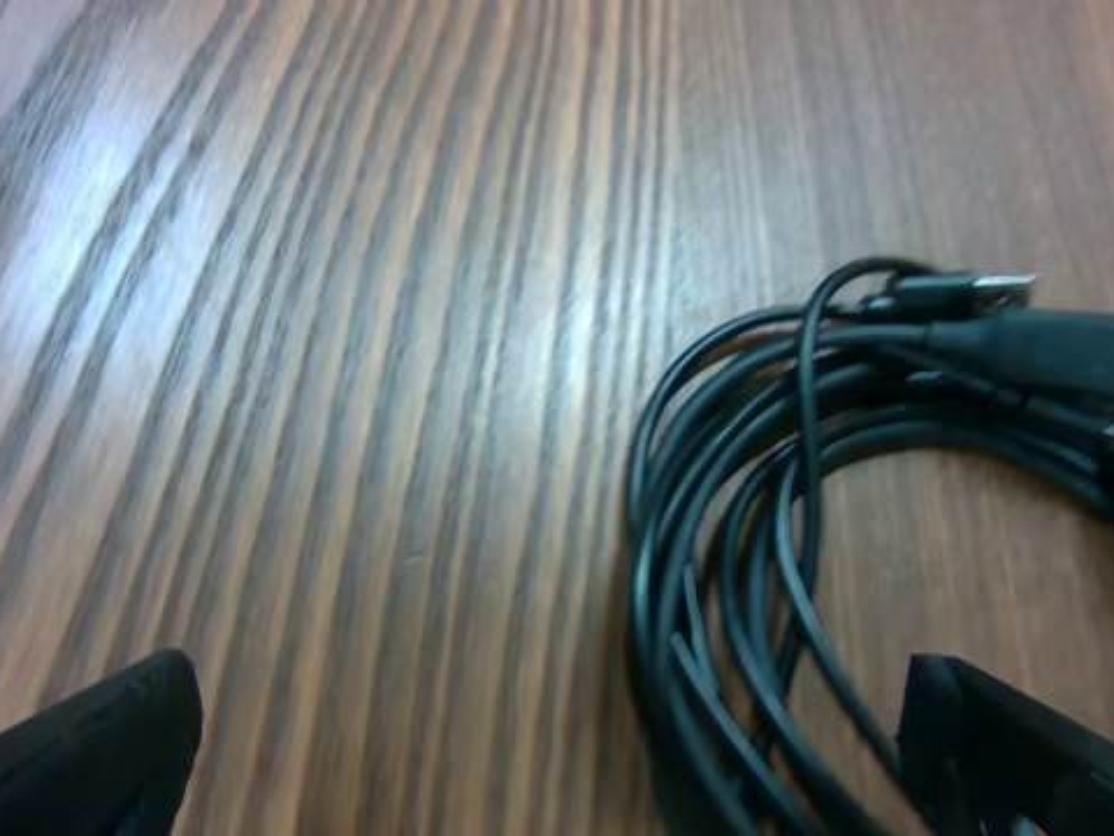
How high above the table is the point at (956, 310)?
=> Relative to the table, the height of the point at (956, 310) is 1.6 cm.
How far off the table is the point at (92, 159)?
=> Measured up from the table, the point at (92, 159) is at 0.0 cm.
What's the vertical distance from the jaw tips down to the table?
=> The fingertips are 3.6 cm off the table.
